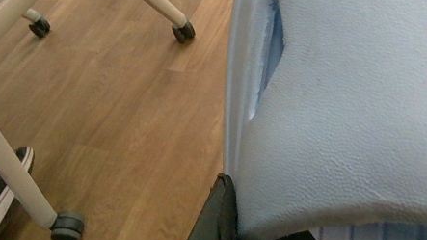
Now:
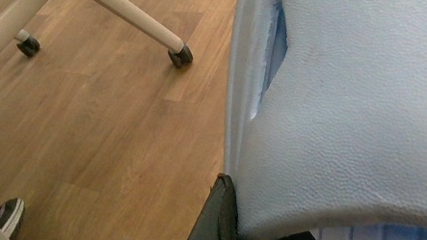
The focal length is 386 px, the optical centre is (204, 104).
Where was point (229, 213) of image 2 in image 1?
on the gripper
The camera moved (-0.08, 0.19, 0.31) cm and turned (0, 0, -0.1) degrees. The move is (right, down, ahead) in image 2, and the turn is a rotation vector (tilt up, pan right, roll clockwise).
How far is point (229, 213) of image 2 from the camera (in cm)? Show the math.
Match in image 1: it moves with the camera, so can't triangulate
Depth by eye ~ 7.2 cm
